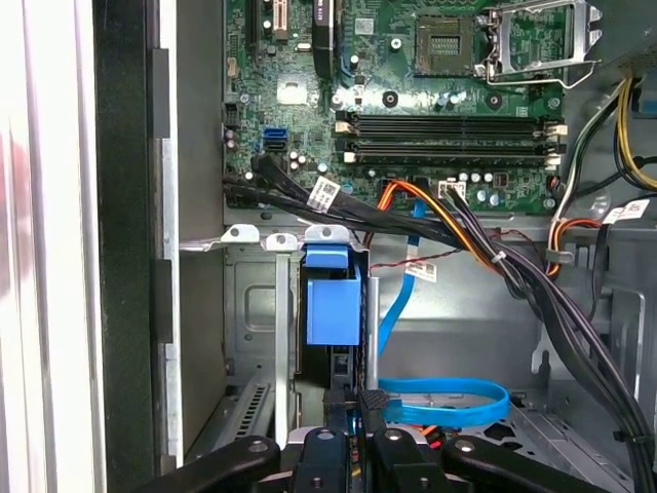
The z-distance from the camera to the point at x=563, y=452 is 10 inches.
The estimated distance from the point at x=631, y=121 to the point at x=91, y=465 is 20 inches.
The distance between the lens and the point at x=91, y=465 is 13 inches.
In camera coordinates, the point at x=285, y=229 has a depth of 12 inches.
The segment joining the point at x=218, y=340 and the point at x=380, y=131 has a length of 7 inches.
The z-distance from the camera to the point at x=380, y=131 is 11 inches.
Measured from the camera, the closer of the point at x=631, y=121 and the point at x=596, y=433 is the point at x=596, y=433.
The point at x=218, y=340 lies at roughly 12 inches from the camera.
